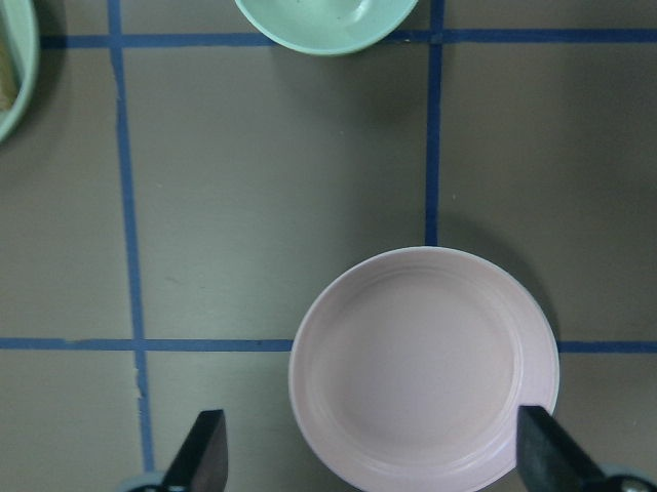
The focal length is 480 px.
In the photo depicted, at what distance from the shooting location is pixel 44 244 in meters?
0.394

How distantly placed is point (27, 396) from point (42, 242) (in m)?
0.136

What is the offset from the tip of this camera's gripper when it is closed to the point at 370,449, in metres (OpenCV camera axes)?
(0.020, 0.109, 0.232)

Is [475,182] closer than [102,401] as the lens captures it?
Yes

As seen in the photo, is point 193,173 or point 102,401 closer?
point 193,173

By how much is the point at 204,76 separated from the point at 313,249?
0.527 ft

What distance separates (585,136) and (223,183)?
11.19 inches

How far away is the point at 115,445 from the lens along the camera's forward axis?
41.3 centimetres

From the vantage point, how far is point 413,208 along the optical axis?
0.377 metres

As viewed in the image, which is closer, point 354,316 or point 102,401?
point 354,316

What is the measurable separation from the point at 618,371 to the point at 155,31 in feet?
1.502

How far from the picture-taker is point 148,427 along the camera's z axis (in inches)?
16.12

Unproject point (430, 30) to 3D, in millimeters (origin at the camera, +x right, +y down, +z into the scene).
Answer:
(75, -165, 361)

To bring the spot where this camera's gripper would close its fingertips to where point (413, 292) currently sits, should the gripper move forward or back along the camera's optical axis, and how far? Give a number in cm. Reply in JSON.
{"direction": "forward", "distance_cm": 21.7}

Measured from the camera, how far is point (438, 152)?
37.1 cm

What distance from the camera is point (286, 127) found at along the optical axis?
375 millimetres

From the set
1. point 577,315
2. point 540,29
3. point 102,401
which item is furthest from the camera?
point 102,401

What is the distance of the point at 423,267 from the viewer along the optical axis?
1.201 ft

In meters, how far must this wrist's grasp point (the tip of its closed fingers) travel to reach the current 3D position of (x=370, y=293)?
0.219

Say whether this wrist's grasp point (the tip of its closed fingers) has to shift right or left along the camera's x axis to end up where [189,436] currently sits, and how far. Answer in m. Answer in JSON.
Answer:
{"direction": "left", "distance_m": 0.051}

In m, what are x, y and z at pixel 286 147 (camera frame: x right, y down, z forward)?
(-0.035, -0.080, 0.377)

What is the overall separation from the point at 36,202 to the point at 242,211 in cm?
17.1

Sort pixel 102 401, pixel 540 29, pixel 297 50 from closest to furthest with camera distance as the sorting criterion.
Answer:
pixel 297 50 < pixel 540 29 < pixel 102 401

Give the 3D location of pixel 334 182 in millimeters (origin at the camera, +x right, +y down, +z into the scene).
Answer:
(2, -52, 378)

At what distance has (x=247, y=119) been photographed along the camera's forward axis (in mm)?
375

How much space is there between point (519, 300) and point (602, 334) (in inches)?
3.32

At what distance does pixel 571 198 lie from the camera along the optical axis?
1.216ft
